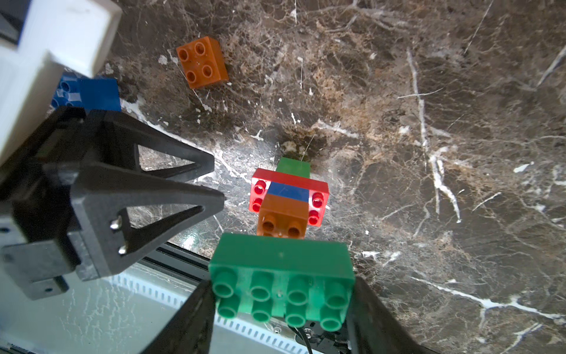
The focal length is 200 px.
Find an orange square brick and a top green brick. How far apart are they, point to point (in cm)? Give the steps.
Orange square brick: at (199, 54), depth ≈ 16.4 cm
Top green brick: at (287, 278), depth ≈ 8.6 cm
Offset in the image plane ≈ 15.3 cm
Depth offset = 16.4 − 8.6 = 7.8 cm
Distance = √(offset in the image plane² + depth offset²) = √(15.3² + 7.8²) = 17.2 cm
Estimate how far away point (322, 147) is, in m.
0.203
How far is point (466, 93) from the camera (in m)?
0.169
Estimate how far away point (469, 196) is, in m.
0.201
